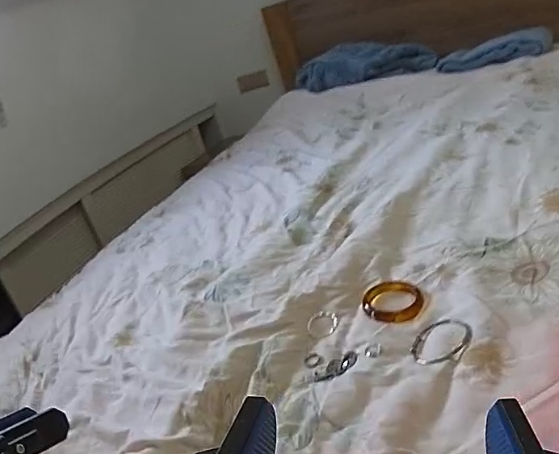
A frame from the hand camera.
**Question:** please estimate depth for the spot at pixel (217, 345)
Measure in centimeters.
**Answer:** 64.1 cm

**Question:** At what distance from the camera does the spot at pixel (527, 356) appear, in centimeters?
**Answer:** 44.2 cm

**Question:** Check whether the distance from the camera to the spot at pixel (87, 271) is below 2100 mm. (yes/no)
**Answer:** yes

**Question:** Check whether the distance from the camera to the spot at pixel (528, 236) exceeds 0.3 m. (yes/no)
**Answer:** yes

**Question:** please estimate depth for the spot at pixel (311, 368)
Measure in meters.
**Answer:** 0.563 m

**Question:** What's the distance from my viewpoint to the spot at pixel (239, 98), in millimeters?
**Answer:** 2481 mm

